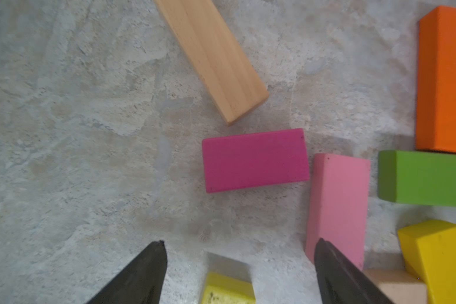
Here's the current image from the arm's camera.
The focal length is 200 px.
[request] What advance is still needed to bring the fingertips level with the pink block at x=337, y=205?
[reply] About 1.7 centimeters, forward only.
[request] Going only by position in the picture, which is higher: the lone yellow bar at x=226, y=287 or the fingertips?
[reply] The fingertips are higher in the picture.
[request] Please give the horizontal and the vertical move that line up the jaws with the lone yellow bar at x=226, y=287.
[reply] Correction is 0.8 centimeters to the left and 2.7 centimeters down.
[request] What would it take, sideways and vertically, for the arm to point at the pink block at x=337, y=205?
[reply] Move 5.2 centimeters to the right and 0.9 centimeters up.
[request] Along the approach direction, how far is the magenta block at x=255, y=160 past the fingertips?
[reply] Approximately 2.7 centimeters.
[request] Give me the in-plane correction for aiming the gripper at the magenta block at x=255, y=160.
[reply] That's 0.7 centimeters to the right and 2.9 centimeters up.
